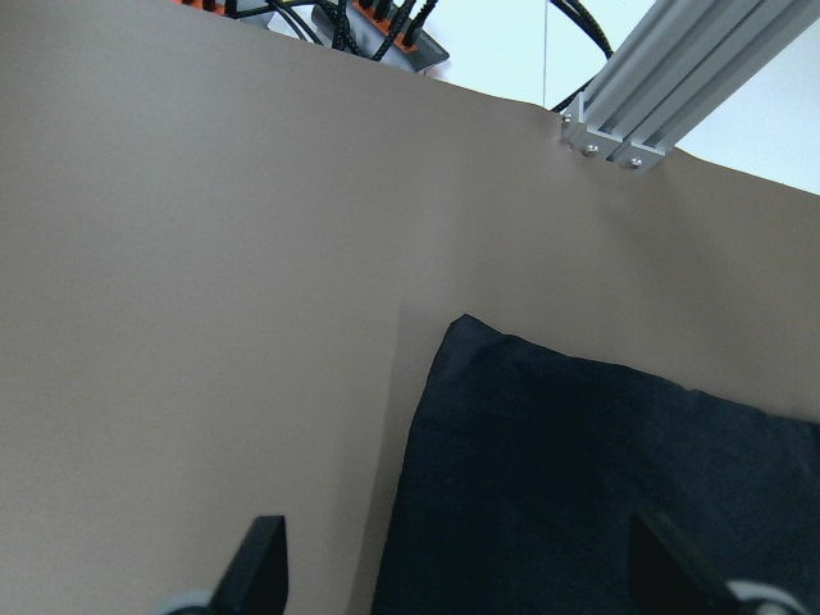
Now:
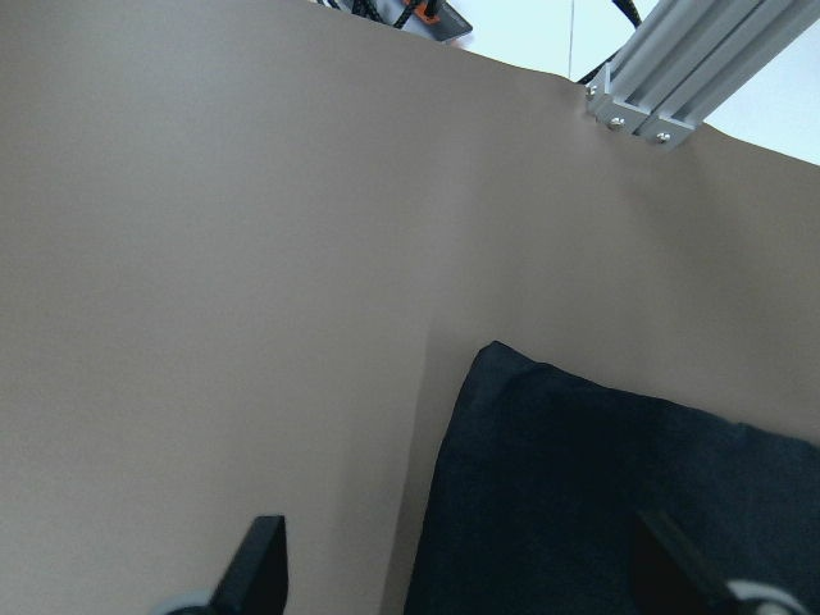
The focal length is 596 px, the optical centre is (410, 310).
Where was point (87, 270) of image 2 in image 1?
[80, 306]
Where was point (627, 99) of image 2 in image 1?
[600, 127]
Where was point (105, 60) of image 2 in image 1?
[93, 98]
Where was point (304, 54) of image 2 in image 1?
[288, 88]
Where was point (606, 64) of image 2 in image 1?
[580, 94]
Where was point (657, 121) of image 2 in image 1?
[630, 147]
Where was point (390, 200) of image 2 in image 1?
[375, 229]
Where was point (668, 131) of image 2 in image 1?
[640, 157]
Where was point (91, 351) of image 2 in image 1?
[85, 387]
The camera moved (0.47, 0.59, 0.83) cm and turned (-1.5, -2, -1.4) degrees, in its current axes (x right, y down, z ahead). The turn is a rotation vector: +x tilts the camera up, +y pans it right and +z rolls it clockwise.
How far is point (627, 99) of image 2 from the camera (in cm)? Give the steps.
Match in image 1: (600, 127)
Lens distortion: small
Corrected for the turn = (600, 127) rotated by (1.5, 2, 1.4) degrees = (630, 113)
Parallax in y = 113 − 99 = 14 px
Pixels from centre = 113 − 310 = -197 px
Depth = (focal length × move down − pixels from centre × move ahead) ÷ parallax = (596 × 0.59 − (-197) × 0.83) ÷ 14 = (351.64 − (-163.51)) ÷ 14 = 515.15 ÷ 14 = 36.8 cm
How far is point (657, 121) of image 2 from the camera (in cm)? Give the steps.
Match in image 1: (630, 147)
Lens distortion: small
Corrected for the turn = (630, 147) rotated by (1.5, 2, 1.4) degrees = (660, 134)
Parallax in y = 134 − 121 = 13 px
Pixels from centre = 134 − 310 = -176 px
Depth = (focal length × move down − pixels from centre × move ahead) ÷ parallax = (596 × 0.59 − (-176) × 0.83) ÷ 13 = (351.64 − (-146.08)) ÷ 13 = 497.72 ÷ 13 = 38.3 cm
